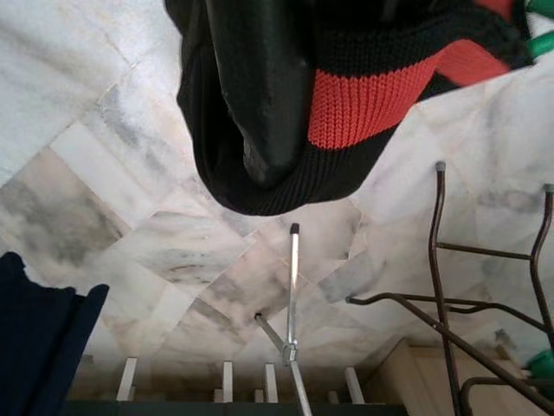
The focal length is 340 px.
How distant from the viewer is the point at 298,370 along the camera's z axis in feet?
2.95

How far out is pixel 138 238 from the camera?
39.54 inches

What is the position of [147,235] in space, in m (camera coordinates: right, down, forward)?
(-0.373, 0.060, 0.999)

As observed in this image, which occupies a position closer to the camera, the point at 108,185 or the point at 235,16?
the point at 235,16

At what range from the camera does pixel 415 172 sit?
968 mm

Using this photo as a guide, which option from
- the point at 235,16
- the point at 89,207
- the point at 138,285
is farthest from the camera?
the point at 138,285

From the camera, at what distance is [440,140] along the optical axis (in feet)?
3.04

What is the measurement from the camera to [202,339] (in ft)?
4.37

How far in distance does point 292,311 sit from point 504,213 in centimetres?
76.1

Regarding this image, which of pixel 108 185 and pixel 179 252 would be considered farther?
pixel 179 252

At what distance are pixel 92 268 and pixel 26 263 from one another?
0.18 meters

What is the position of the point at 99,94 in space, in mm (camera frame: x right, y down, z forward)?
(-393, -267, 760)

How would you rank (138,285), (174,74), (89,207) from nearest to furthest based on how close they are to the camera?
(174,74) → (89,207) → (138,285)

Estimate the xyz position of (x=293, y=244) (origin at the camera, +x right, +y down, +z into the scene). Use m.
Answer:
(0.047, 0.088, 1.010)

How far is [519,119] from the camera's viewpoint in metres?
0.92

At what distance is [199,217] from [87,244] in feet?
1.10

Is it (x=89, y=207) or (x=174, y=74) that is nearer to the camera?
(x=174, y=74)

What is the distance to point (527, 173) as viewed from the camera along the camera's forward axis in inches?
40.49

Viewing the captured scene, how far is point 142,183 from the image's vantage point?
2.943 feet

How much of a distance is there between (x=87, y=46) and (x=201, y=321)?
3.072ft

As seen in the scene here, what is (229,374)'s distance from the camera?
4.584 feet

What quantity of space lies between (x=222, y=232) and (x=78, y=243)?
16.23 inches

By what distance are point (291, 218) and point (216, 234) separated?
225 mm
